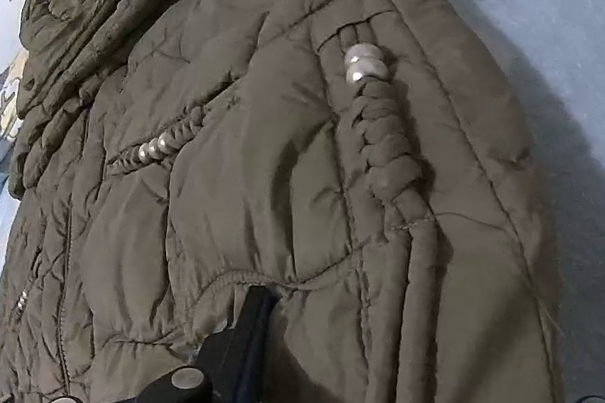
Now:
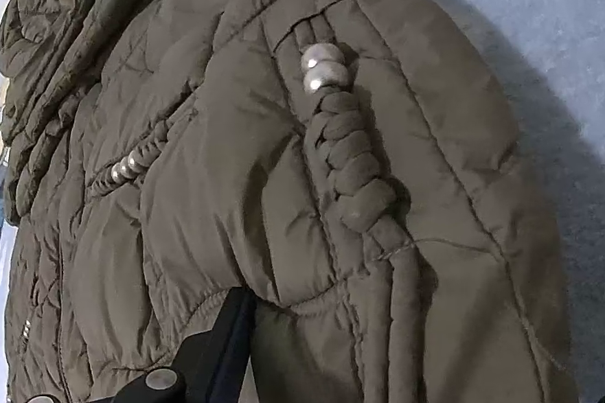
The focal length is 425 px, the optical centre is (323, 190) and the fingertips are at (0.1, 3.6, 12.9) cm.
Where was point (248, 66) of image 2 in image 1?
[293, 61]
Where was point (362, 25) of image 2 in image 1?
[404, 34]
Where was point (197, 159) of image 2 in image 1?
[235, 144]
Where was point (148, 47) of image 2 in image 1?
[185, 37]
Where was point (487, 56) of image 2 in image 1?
[512, 78]
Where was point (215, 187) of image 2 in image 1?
[248, 169]
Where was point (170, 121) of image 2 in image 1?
[207, 108]
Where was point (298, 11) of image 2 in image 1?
[344, 17]
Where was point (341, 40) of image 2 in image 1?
[383, 45]
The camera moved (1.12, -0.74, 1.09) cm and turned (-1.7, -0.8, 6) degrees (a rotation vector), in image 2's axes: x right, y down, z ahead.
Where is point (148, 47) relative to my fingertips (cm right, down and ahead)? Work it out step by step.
Match in image 1: (185, 37)
Lens distortion: too large to triangulate
Depth: about 21.6 cm
Right of the camera: about -9.9 cm
Down from the camera: about -8.1 cm
Offset = (right, down, depth) - fingertips = (-9.9, -8.1, 21.6) - (0.1, 3.6, 12.9) = (-10.0, -11.7, 8.7) cm
Between the fingers? no
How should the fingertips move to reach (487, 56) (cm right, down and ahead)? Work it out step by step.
Match in image 1: (512, 78)
Lens distortion: too large to triangulate
Depth: about 11.2 cm
Right of the camera: about 4.8 cm
Down from the camera: about -3.9 cm
Offset = (right, down, depth) - fingertips = (4.8, -3.9, 11.2) - (0.1, 3.6, 12.9) = (4.7, -7.5, -1.7) cm
Between the fingers? no
